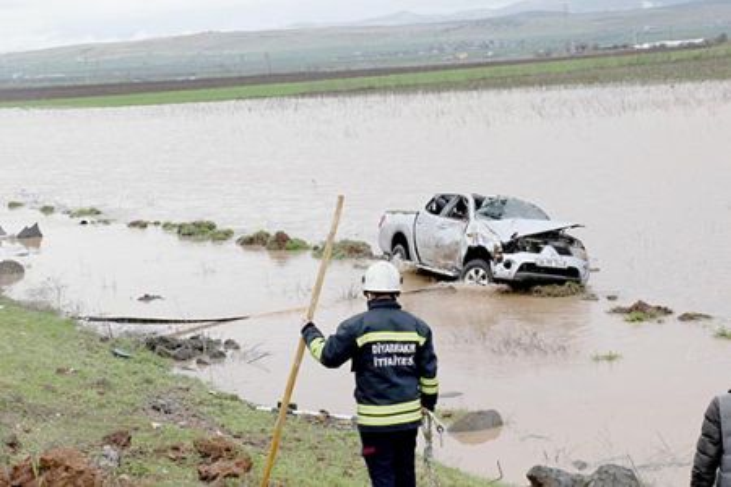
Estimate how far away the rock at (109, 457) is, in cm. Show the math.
Edge pixels: (95, 457), (121, 457)
Physical size ≈ 17.5 cm
Size in the image = 121 - 95 = 26 px
Focal length ≈ 1190 px
Distance from the camera = focal length · physical size / size in the image = 1190 · 17.5 / 26 = 801.0 cm
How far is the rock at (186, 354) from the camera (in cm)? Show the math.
Edge pixels: (173, 352), (197, 355)
Physical size ≈ 29.9 cm
Size in the image = √((197 - 173)² + (355 - 352)²) = 24 px
Distance from the camera = focal length · physical size / size in the image = 1190 · 29.9 / 24 = 1482.5 cm
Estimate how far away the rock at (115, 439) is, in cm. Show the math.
Edge pixels: (102, 439), (132, 439)
Physical size ≈ 21.2 cm
Size in the image = 132 - 102 = 30 px
Distance from the camera = focal length · physical size / size in the image = 1190 · 21.2 / 30 = 840.9 cm
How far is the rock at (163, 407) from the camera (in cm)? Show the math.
Edge pixels: (151, 403), (174, 410)
Physical size ≈ 22.3 cm
Size in the image = √((174 - 151)² + (410 - 403)²) = 24 px
Distance from the camera = focal length · physical size / size in the image = 1190 · 22.3 / 24 = 1105.7 cm
